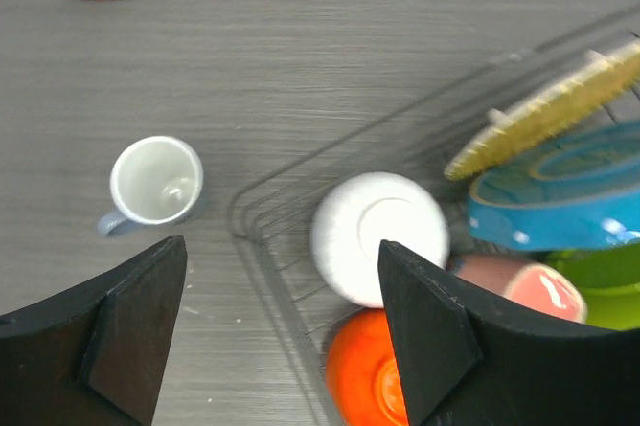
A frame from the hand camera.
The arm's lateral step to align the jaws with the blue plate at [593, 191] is 18.8 cm to the right.
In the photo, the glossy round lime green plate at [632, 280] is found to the right of the gripper.
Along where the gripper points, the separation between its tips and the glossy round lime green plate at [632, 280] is 6.0 cm.
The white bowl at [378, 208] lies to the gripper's right.
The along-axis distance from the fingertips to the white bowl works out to 11.1 cm.
